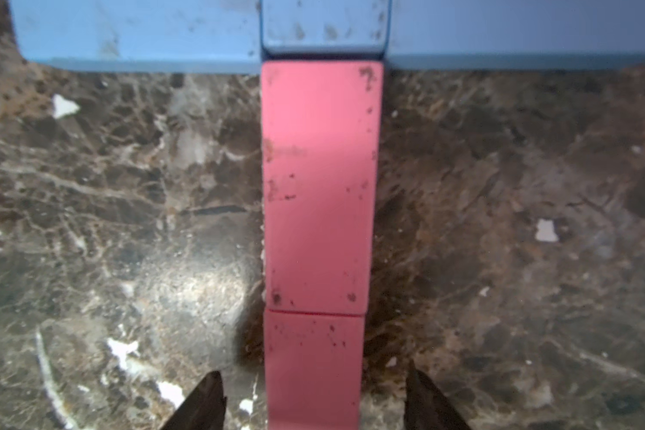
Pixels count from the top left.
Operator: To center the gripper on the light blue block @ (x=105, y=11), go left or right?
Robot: Left.
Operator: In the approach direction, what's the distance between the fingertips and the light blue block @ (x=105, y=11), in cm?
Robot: ~1.7 centimetres.
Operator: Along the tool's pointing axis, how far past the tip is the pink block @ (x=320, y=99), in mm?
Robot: ~10 millimetres.
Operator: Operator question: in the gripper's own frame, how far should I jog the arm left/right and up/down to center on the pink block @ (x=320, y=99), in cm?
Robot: Right: 0.1 centimetres, up: 8.1 centimetres.
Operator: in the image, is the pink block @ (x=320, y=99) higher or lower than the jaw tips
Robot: Higher.
